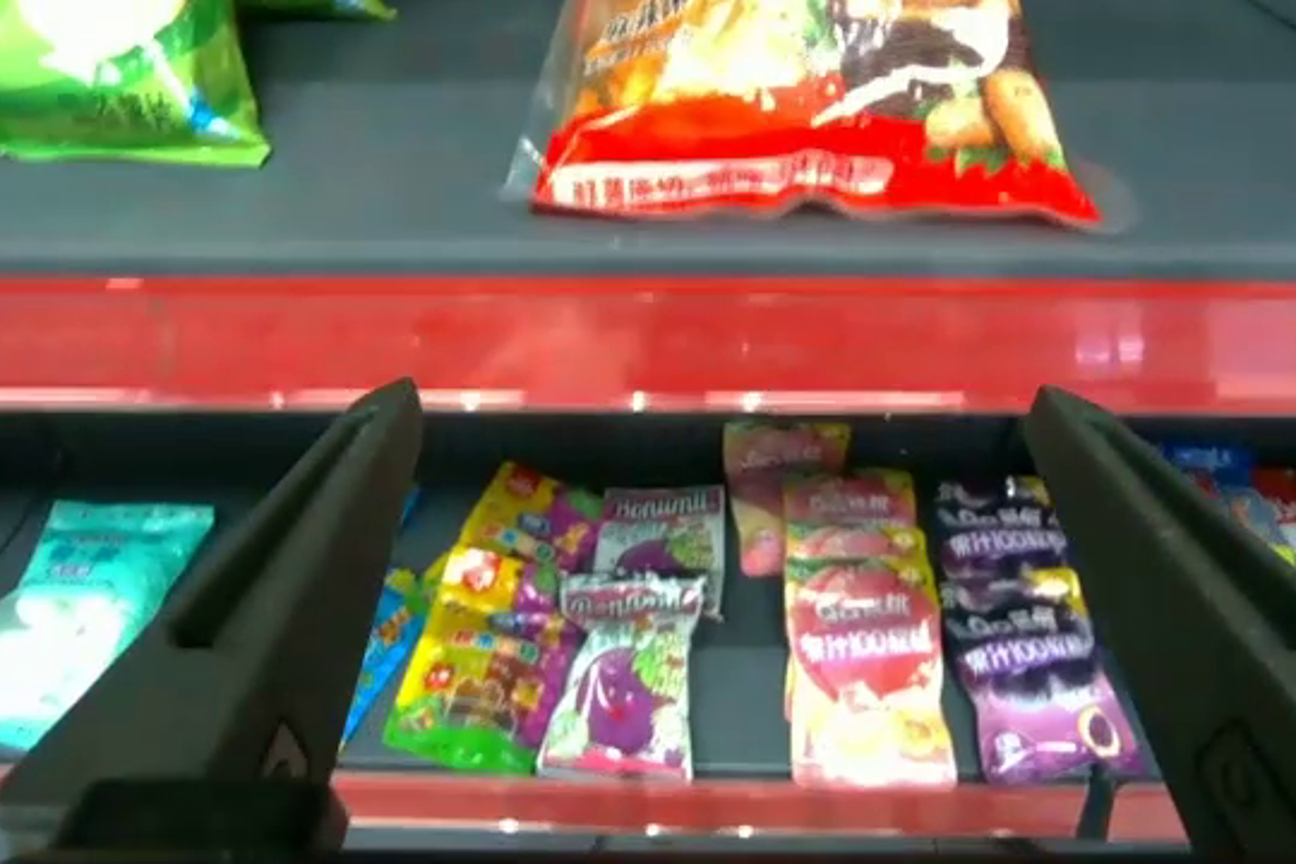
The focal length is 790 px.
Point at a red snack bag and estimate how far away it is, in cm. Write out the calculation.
Pixel: (817, 109)
Opposite edges: (545, 102), (1049, 112)
Apparent size = √((1049 - 545)² + (112 - 102)²) = 504 px
True size ≈ 15.9 cm
Distance = focal length · true size / apparent size = 790 · 15.9 / 504 = 24.9 cm
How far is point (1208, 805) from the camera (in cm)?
8.5
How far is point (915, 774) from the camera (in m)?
0.53
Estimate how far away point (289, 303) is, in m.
0.24
